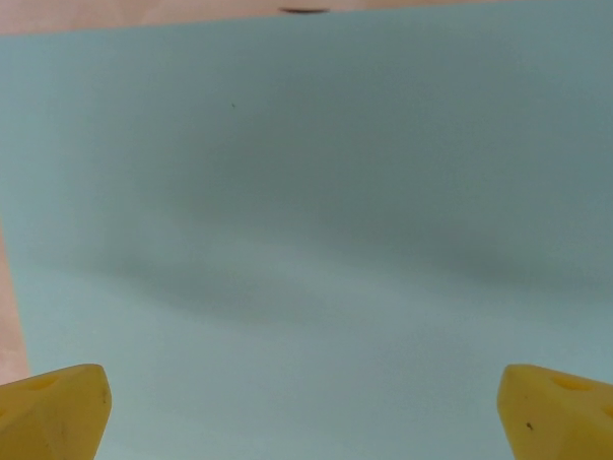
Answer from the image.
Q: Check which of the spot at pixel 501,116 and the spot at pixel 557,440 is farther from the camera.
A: The spot at pixel 501,116.
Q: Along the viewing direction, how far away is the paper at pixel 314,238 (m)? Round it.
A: Roughly 0.12 meters.
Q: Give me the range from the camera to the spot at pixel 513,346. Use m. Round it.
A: Roughly 0.13 meters.
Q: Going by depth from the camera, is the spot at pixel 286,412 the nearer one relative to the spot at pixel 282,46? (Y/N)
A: N.
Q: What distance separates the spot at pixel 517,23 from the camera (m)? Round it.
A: Roughly 0.11 meters.
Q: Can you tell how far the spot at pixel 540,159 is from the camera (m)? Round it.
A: Roughly 0.11 meters.
